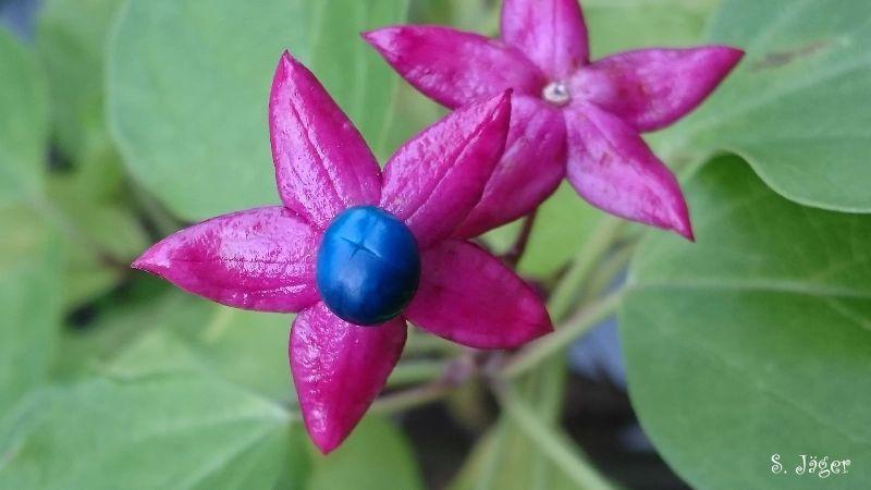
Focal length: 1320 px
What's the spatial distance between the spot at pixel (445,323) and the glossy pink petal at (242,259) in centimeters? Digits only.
1.4
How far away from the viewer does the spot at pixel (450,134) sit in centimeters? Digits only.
8.4
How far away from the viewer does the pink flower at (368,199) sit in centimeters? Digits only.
8.5
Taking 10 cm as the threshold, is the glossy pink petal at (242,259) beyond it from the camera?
no
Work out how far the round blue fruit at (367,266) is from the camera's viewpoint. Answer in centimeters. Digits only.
7.8
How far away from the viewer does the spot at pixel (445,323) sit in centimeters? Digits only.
8.5
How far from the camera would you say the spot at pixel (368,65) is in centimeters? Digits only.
11.5
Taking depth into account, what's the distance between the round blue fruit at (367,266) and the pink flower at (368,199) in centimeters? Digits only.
0.8
